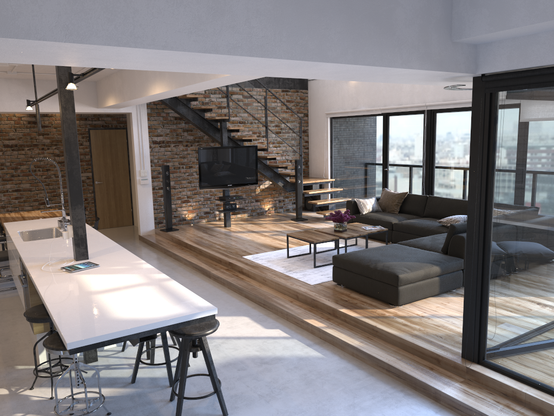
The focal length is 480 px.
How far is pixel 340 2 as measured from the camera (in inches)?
97.1

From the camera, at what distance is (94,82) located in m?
8.21

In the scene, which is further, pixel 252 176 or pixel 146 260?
pixel 252 176

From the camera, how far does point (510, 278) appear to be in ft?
10.7

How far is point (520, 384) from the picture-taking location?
3225 mm

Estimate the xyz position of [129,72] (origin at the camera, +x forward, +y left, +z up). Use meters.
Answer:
(6.59, 2.03, 1.96)

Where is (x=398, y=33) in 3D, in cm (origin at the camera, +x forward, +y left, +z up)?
(271, -69, 103)

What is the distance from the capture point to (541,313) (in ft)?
10.2

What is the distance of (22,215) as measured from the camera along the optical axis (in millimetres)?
7536

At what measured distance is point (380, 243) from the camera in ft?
24.3

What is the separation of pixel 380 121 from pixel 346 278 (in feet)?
15.2

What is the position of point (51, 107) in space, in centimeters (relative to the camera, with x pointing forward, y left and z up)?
(789, 371, 177)

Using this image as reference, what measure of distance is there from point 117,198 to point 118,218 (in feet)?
1.44

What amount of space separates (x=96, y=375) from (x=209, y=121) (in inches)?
229

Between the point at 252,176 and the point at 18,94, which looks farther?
the point at 252,176

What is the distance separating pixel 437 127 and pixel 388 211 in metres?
1.61

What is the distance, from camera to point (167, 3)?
6.52ft

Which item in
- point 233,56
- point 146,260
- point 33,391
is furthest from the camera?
point 146,260

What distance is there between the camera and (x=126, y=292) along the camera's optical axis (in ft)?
10.3

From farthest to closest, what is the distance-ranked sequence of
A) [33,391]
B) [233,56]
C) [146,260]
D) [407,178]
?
[407,178]
[146,260]
[33,391]
[233,56]

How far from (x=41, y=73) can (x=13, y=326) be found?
12.6 feet

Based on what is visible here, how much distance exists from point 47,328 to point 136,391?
41.7 inches

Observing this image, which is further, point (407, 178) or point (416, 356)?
point (407, 178)
